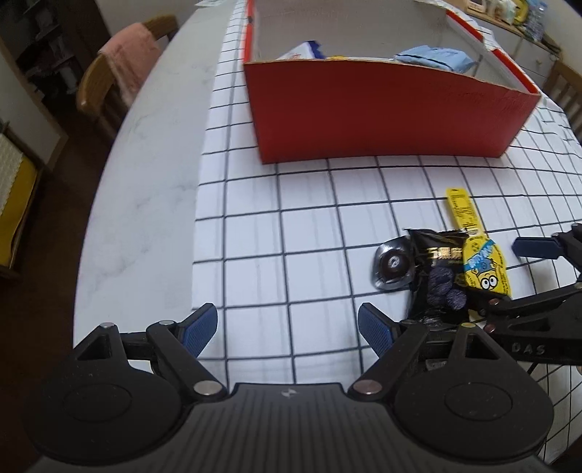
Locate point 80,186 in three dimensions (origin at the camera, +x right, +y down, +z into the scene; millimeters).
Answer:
(-1253, -341, 1277)

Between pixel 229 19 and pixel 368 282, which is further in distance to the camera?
pixel 229 19

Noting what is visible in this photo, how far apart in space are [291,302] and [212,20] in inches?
24.45

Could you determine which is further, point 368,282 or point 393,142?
point 393,142

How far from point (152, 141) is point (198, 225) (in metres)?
0.143

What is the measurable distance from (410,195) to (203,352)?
216 mm

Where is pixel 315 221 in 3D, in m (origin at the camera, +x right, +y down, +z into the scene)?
(0.023, -0.017, 0.221)

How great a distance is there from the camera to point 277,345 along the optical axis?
0.184 m

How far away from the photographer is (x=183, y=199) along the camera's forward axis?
23.9 cm

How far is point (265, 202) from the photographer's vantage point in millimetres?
231

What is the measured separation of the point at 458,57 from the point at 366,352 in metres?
0.298

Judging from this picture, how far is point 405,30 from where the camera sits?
0.899 ft

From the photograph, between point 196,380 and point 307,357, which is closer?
point 196,380

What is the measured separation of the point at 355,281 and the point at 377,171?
0.107 metres

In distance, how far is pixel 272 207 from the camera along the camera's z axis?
229 millimetres

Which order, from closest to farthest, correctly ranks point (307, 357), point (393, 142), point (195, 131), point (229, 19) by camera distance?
point (307, 357) → point (393, 142) → point (195, 131) → point (229, 19)

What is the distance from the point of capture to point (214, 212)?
0.756 ft

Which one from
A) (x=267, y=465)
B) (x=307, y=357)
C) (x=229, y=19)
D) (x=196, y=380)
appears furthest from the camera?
(x=229, y=19)

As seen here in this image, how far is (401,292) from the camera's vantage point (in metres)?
0.192

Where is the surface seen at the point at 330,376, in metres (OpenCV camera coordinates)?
(0.030, 0.093, 0.172)

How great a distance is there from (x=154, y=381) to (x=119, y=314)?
0.181 metres

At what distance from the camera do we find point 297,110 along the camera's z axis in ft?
0.614

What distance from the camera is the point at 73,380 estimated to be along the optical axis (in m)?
0.049
